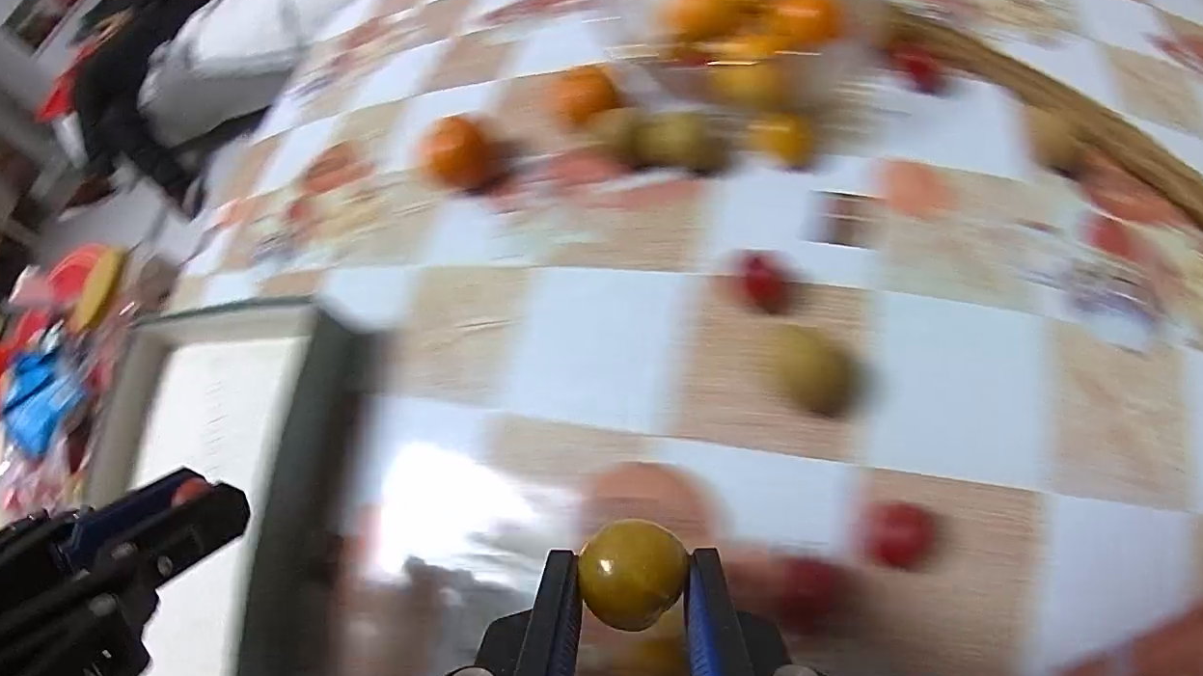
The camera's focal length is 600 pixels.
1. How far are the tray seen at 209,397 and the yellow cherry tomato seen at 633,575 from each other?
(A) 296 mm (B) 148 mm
A
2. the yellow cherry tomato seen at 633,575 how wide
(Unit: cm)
2.2 cm
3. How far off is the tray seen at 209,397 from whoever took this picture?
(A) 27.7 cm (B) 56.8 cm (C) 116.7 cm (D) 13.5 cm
A
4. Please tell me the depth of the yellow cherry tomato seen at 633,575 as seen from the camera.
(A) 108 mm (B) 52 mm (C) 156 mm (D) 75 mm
A
